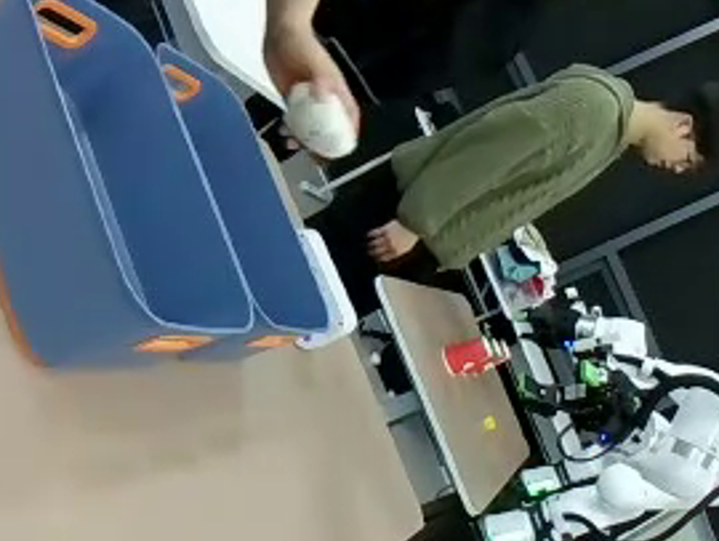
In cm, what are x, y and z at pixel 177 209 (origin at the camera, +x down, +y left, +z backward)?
(-5.1, 14.9, -78.0)

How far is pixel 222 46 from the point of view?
1457mm

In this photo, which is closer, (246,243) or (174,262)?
(174,262)

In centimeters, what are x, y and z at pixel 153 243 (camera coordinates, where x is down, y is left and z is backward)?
(-2.3, 17.0, -78.6)

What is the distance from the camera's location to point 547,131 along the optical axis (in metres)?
2.259

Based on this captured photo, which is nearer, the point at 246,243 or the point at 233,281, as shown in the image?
the point at 233,281

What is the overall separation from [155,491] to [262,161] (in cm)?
41.7

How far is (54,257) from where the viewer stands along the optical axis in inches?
23.26

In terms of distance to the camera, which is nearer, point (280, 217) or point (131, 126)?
point (131, 126)

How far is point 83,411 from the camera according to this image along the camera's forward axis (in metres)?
0.636

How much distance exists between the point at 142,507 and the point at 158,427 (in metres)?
0.084

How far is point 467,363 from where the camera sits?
271.0 cm

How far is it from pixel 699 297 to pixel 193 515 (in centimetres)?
506.8

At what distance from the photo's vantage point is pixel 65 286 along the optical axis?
1.925 feet

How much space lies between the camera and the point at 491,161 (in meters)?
2.293

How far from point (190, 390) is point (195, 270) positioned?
0.107m

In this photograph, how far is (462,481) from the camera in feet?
7.432

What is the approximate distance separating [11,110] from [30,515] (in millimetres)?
264

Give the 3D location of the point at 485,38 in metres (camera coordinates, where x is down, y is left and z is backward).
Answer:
(-0.870, -0.471, -3.532)

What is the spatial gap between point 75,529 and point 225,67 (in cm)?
101.1

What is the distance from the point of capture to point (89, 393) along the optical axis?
2.151 ft
